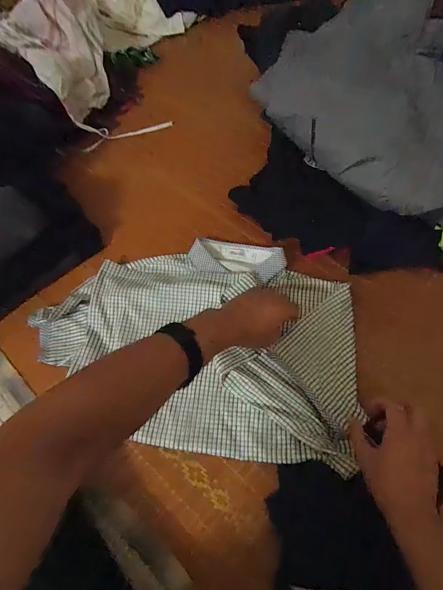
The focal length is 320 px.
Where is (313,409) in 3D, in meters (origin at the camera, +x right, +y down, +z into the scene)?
(0.145, 0.179, 0.507)

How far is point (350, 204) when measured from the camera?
67.1cm

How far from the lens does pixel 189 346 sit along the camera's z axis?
37.5 centimetres

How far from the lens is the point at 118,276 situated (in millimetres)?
636

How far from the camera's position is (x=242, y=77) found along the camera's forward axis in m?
0.898

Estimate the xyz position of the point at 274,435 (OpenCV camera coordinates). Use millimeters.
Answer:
(82, 218, 502)

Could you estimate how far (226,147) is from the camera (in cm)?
80.4

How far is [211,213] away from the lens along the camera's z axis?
2.220 ft

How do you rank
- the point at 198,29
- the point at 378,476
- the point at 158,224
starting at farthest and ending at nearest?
the point at 198,29 > the point at 158,224 > the point at 378,476

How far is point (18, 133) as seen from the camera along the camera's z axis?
818mm

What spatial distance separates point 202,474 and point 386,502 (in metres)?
0.255

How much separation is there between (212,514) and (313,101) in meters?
0.688

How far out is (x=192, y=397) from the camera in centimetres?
53.1

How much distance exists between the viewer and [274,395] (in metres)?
0.527

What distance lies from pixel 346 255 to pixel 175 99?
2.077ft

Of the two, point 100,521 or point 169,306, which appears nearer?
point 100,521

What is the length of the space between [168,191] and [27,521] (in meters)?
0.656

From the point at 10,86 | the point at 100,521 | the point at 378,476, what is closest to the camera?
the point at 378,476

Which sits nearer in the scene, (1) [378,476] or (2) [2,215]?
(1) [378,476]

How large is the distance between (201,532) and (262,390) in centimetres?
22.1

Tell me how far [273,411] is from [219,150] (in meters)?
0.619

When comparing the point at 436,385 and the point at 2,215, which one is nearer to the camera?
the point at 436,385

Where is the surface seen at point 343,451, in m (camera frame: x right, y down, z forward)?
(0.178, 0.229, 0.472)
